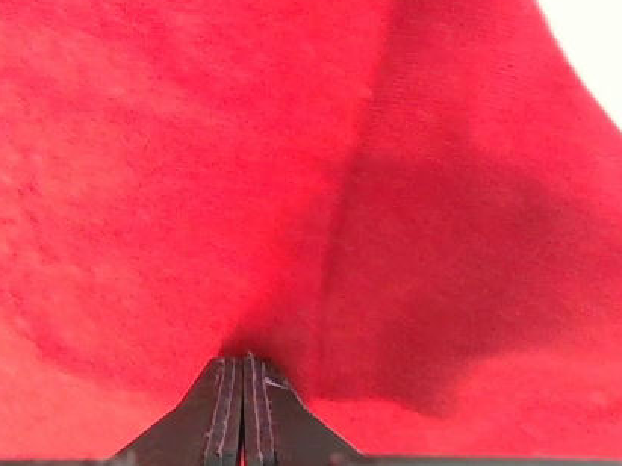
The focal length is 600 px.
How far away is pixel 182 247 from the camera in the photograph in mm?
129

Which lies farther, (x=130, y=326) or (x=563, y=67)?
(x=130, y=326)

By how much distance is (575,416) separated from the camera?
0.481 ft

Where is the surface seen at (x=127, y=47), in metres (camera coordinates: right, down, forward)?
(-0.034, -0.035, 0.110)

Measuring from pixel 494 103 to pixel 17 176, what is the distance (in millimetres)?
96

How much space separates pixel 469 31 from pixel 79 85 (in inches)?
2.84

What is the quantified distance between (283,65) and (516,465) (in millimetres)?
89

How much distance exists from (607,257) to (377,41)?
0.197 feet

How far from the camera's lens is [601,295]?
0.403 ft

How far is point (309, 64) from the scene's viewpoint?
0.11m

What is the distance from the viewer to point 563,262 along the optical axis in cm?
12.1

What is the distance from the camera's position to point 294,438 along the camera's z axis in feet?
0.29

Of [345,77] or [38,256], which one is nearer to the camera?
[345,77]

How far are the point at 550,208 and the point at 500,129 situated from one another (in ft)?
0.06

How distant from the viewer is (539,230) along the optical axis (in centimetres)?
11.9

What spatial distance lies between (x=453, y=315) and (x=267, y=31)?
0.226 ft

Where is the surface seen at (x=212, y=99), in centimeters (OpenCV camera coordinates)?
(-1.9, -2.5, 11.3)

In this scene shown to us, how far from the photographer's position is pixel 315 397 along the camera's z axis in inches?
5.72

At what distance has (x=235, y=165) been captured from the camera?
0.392 ft

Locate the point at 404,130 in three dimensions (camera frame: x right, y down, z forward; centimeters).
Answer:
(1.7, -1.8, 11.2)

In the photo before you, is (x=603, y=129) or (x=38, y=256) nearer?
(x=603, y=129)
